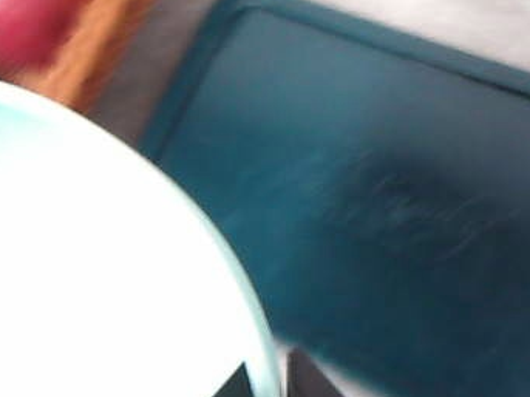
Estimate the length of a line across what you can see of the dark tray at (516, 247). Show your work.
Physical span ~ 15.6 cm
Edges: (377, 385), (500, 65)
Apparent span = sqrt((500 - 377)**2 + (385 - 65)**2) = 343 px
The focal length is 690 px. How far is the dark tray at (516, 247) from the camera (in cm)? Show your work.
Distance from the camera = focal length * physical span / apparent span = 690 * 15.6 / 343 = 31.4 cm
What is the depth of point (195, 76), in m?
0.357
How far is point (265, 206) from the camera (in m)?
0.333
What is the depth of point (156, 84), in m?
0.368
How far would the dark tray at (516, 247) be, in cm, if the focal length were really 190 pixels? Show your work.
Distance from the camera = focal length * physical span / apparent span = 190 * 15.6 / 343 = 8.6 cm
